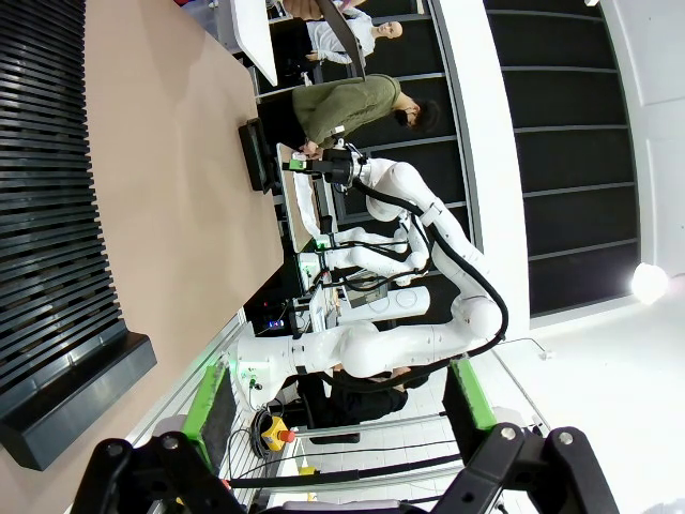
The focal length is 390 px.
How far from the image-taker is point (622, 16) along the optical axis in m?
3.693

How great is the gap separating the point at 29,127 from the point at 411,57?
201.11 inches

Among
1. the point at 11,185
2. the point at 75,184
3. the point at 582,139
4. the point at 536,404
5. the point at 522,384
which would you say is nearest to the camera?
the point at 11,185

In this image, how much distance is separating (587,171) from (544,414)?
3.456 metres

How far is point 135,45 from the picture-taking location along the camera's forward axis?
41.0 cm

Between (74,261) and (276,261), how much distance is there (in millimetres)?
815

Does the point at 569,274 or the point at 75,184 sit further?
the point at 569,274

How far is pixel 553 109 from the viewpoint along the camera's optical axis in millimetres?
4497

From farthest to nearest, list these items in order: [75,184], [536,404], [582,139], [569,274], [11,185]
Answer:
[569,274] > [582,139] > [536,404] > [75,184] > [11,185]

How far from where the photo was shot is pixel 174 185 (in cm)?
51.9

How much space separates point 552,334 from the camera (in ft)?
15.814

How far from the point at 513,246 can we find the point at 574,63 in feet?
9.374

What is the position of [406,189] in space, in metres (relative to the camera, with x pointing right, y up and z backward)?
(0.162, 0.187, -0.963)

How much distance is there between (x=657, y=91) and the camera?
11.751 feet

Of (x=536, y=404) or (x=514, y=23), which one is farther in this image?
(x=514, y=23)

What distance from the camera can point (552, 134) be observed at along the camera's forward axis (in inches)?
180.69

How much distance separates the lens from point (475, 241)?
16.223ft

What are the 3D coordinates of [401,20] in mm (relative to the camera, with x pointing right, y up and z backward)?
(784, 3170, -4361)

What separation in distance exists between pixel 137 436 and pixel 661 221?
20.221ft

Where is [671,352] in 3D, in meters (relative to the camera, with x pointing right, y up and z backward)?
(4.058, -1.106, -3.433)

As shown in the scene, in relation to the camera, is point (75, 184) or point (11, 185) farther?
point (75, 184)

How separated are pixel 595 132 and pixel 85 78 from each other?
5.993 meters

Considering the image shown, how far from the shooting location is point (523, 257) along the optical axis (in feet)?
15.832
